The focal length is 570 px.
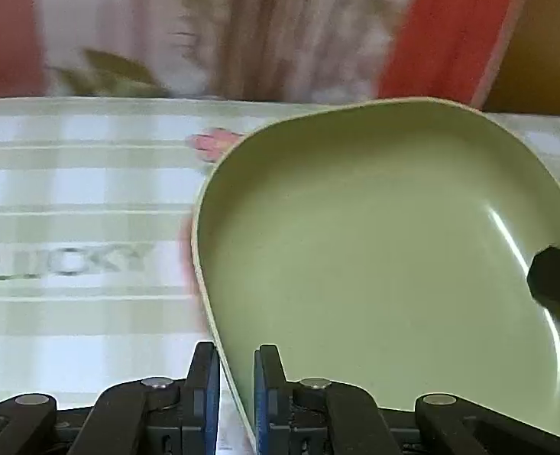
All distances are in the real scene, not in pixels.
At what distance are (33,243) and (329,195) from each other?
195mm

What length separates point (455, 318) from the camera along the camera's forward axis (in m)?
0.192

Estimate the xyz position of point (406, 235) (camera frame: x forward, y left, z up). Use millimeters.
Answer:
(204, -46, -3)

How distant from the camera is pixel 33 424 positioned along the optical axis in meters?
0.081

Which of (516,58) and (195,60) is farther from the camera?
(516,58)

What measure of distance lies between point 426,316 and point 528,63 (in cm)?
44.2

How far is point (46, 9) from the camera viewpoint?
0.382m

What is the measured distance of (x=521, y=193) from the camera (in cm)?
20.6

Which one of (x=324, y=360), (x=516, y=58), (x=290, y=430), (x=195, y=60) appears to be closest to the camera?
(x=290, y=430)

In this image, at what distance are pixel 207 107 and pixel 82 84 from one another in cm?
11.3

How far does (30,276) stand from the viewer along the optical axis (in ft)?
0.974

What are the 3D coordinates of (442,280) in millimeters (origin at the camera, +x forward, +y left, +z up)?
(198, -58, -19)

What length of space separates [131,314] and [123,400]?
207mm

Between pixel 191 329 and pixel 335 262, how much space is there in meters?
0.128

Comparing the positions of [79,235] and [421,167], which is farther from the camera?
[79,235]

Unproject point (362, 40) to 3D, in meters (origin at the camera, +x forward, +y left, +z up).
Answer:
(0.461, -0.071, 0.157)

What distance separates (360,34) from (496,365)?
0.342m

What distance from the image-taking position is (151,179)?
365mm

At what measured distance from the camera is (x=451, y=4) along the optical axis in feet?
1.441

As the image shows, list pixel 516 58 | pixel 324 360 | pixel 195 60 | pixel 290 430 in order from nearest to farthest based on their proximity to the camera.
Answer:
pixel 290 430
pixel 324 360
pixel 195 60
pixel 516 58

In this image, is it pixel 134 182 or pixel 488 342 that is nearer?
pixel 488 342

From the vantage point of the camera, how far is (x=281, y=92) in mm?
499

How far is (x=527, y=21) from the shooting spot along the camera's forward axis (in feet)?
1.591
